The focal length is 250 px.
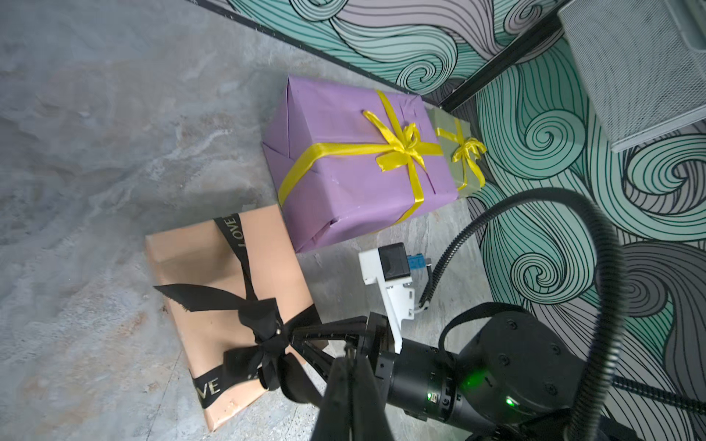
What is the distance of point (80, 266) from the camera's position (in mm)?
236

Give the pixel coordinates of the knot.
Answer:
(281,331)

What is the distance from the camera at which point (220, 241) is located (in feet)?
0.826

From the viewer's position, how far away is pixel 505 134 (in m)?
0.658

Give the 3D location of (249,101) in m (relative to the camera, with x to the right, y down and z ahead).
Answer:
(-0.154, -0.180, 0.384)

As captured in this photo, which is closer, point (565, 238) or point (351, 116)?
point (351, 116)

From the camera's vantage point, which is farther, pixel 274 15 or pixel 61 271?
pixel 274 15

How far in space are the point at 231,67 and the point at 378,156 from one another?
0.909ft

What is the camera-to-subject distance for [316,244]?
308mm

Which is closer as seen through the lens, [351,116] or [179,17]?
[351,116]

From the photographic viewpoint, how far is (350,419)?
68 mm

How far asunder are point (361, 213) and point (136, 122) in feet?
0.938

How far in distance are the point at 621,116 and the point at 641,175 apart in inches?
4.87

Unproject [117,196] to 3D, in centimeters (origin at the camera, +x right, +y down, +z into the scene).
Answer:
(-24.7, -2.9, 26.5)

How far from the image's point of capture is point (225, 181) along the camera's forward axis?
332 millimetres

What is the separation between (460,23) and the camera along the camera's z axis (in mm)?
546

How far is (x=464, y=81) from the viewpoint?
0.708 meters

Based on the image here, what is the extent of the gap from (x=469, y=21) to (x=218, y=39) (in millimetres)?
521
